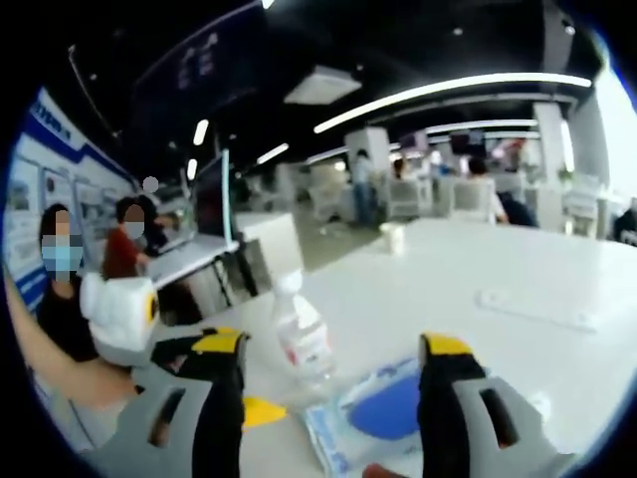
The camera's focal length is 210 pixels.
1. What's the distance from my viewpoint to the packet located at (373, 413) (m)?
0.18 metres
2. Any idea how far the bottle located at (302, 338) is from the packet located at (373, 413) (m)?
0.13 metres
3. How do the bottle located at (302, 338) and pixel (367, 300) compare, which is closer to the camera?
the bottle located at (302, 338)
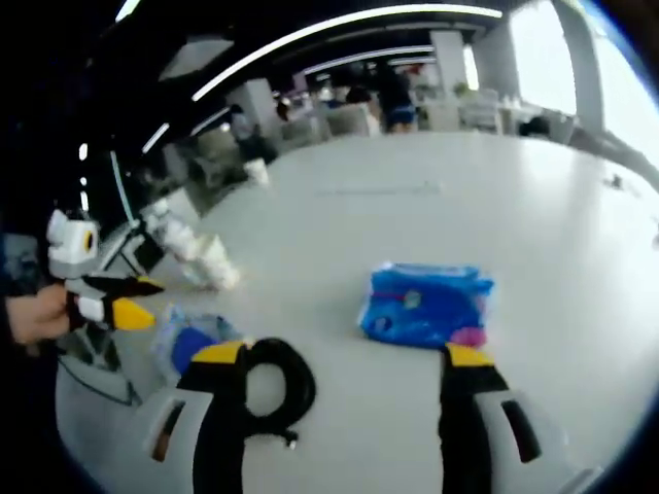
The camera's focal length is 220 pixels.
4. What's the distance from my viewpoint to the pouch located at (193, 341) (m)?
0.24 metres
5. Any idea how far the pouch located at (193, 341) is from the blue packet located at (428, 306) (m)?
0.30 metres
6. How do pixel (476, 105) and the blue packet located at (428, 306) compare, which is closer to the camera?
the blue packet located at (428, 306)
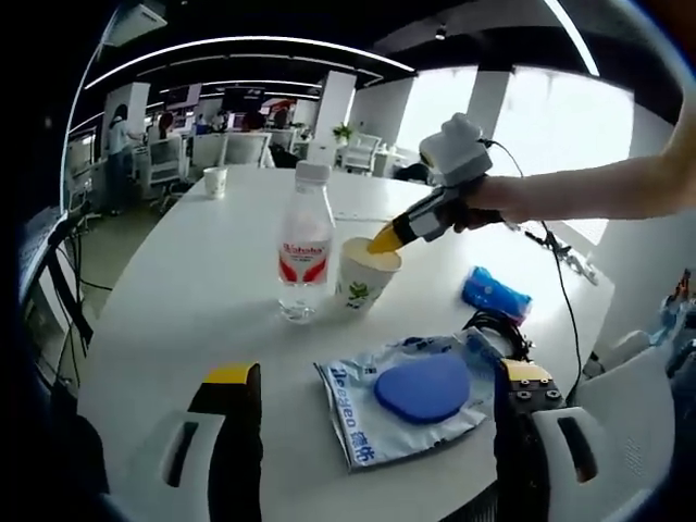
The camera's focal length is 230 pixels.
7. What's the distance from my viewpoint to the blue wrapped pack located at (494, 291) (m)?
0.38 metres
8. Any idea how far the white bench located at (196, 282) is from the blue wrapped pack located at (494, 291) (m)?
0.49 metres
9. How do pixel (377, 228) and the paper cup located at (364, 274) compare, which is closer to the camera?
the paper cup located at (364, 274)
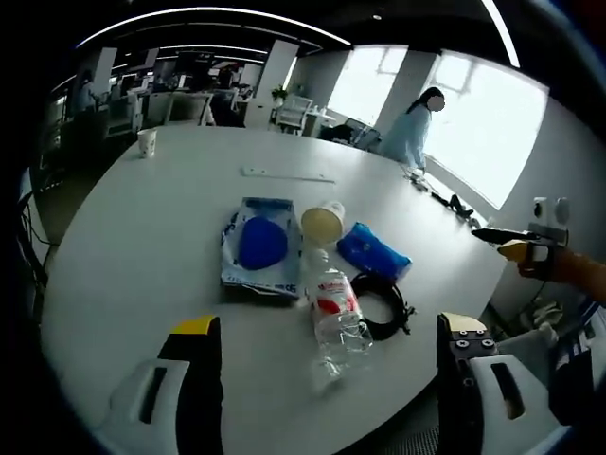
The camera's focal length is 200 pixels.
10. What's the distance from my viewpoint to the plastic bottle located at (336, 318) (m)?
0.20 metres
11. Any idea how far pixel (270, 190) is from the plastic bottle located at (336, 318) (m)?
0.36 metres
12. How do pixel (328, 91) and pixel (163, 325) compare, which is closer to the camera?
pixel (163, 325)
